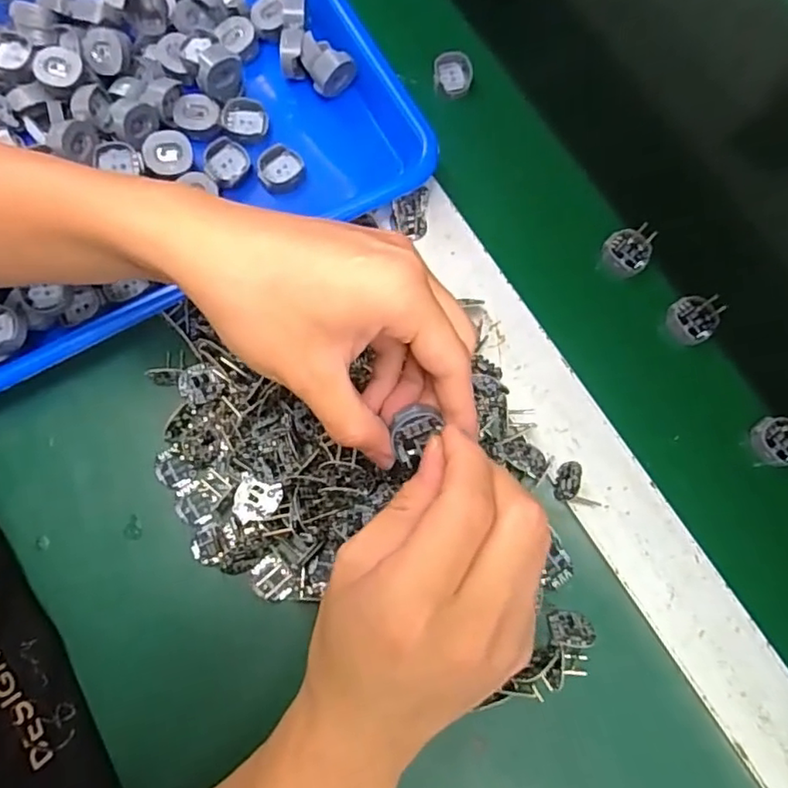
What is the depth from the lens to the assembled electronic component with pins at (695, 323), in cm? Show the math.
Opposite edges: (664, 321), (720, 320)
Actual size parallel to the image plane ≈ 3.5 cm
Size in pixels = √((720 − 664)² + (321 − 320)²) = 56 px
Focal length ≈ 610 px
Depth = focal length × actual size / size in pixels = 610 × 3.5 / 56 = 38.1 cm
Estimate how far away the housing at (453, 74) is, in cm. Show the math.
Opposite edges: (453, 51), (453, 98)
Actual size parallel to the image plane ≈ 3.3 cm
Size in pixels = 98 − 51 = 47 px
Depth = focal length × actual size / size in pixels = 610 × 3.3 / 47 = 42.8 cm
